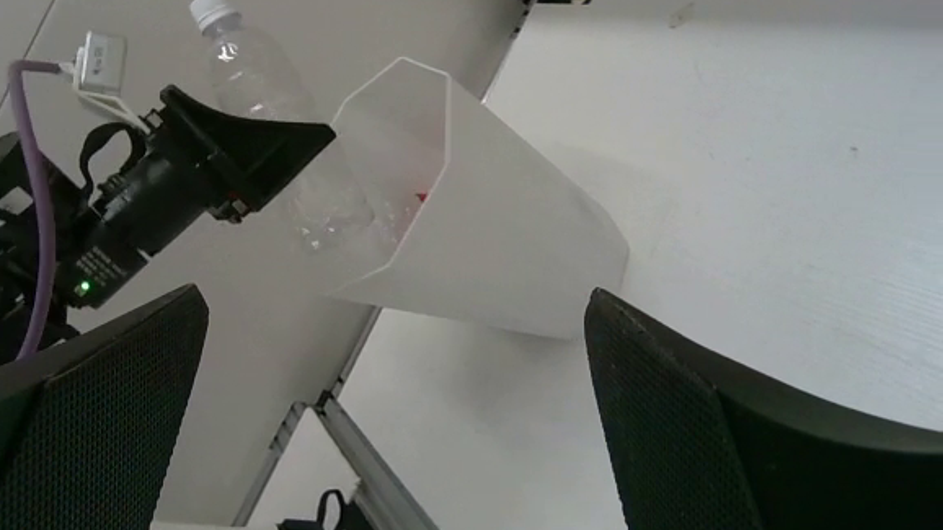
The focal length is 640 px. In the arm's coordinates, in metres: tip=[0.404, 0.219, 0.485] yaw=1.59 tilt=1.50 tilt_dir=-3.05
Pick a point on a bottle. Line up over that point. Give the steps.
Bottle: at (245, 82)
Spot straight below the gripper: (939, 518)
Error right in the picture ~ -0.232 m
Error up in the picture ~ 0.276 m
Picture right, in the arm's axes = (cos(yaw), sin(yaw)) = (cos(1.59), sin(1.59)) = (-0.019, 1.000)
Picture up, in the arm's axes = (-sin(yaw), cos(yaw)) = (-1.000, -0.019)
Move = error right * picture right + error up * picture up = -0.232 * (-0.019, 1.000) + 0.276 * (-1.000, -0.019) = (-0.272, -0.237) m
New position = tip + move = (0.404, 0.219) + (-0.272, -0.237) = (0.132, -0.018) m
Length of the move = sqrt((-0.272)**2 + (-0.237)**2) = 0.361 m
Lined up before the move (within 0.02 m)? 0.361 >= 0.02, so no
